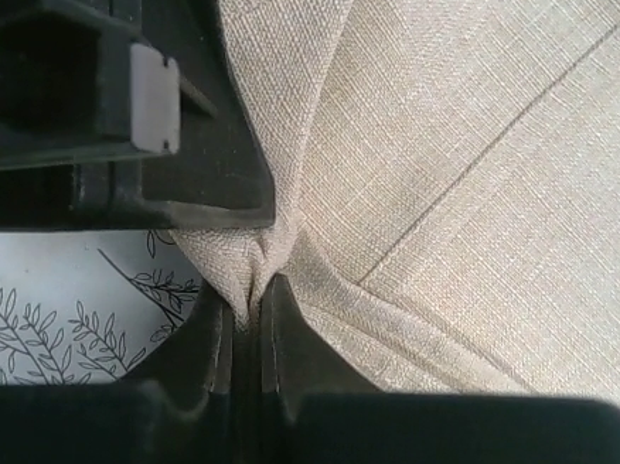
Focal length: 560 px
Which of the spot at x=561, y=87 and the spot at x=302, y=37 is at the front, depth-wise? Format: JSON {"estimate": "spot at x=302, y=37"}
Which of the spot at x=358, y=251 and the spot at x=210, y=45 is at the front, depth-wise? Format: JSON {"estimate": "spot at x=210, y=45"}
Which of the spot at x=111, y=252 and the spot at x=156, y=374 is at the front, depth-wise? Format: JSON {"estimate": "spot at x=156, y=374"}
Estimate the distance from the camera to the spot at x=339, y=176. [metres] Format: JSON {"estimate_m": 0.155}
Say how far the spot at x=156, y=374 is from the spot at x=561, y=87. [metres] Format: JSON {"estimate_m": 0.144}
Distance, the spot at x=111, y=252 to the spot at x=302, y=37? [metres] Format: JSON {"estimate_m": 0.075}
how far is it the spot at x=339, y=176 to the spot at x=210, y=45
[metres] Format: JSON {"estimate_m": 0.059}
